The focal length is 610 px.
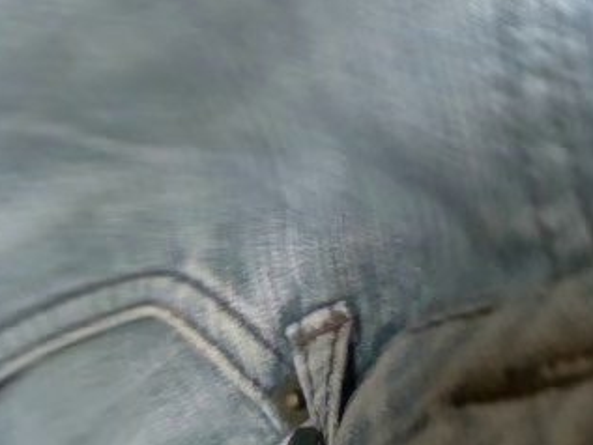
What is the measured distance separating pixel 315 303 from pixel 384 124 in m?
0.042

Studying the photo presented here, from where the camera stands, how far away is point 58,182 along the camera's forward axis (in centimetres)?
14.9

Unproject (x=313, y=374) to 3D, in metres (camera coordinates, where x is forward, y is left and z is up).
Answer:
(0.128, -0.004, -0.032)

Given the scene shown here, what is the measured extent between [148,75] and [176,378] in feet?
0.232

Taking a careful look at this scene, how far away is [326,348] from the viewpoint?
0.128 metres

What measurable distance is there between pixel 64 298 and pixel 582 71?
12.5 centimetres

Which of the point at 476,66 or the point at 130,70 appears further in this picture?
the point at 130,70

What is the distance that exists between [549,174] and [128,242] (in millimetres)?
94

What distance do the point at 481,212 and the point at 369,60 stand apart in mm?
41

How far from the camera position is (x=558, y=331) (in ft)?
0.375

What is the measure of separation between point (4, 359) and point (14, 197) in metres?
0.038

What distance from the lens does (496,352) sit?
0.382ft

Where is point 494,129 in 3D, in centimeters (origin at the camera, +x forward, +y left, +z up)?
(12.6, -4.2, 1.9)

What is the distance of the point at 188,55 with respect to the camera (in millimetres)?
146

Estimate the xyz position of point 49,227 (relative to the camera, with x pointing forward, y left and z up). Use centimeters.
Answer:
(14.7, 5.7, -0.1)

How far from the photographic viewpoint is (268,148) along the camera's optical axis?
0.458 feet

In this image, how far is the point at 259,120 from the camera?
0.141 m

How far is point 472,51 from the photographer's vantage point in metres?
0.129

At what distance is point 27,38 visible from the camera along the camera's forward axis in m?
0.154

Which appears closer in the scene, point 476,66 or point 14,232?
point 476,66

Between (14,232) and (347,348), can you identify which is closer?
(347,348)
